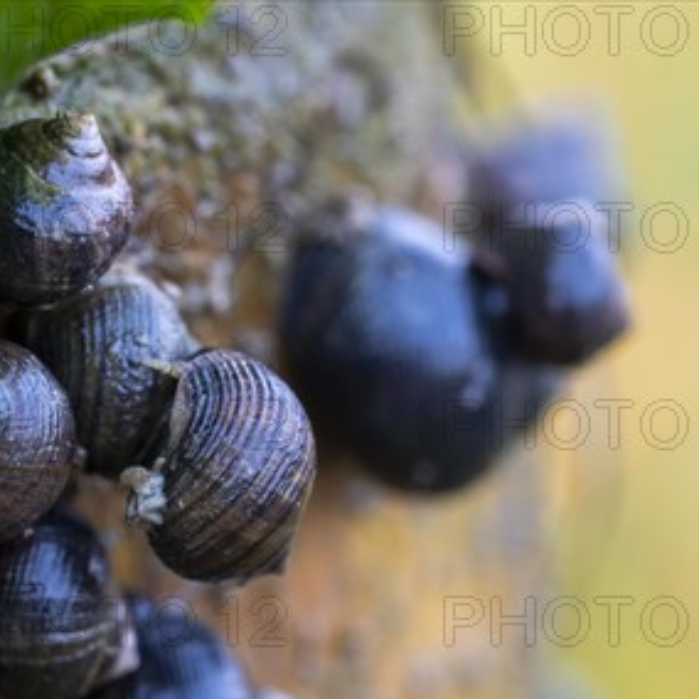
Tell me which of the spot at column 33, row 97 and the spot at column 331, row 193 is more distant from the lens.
The spot at column 331, row 193
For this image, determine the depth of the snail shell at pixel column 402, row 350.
16.3 centimeters
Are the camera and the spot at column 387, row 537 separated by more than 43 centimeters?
No
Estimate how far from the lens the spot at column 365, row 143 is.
17.6 centimeters
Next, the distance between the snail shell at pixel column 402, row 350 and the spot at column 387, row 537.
2.4 centimeters
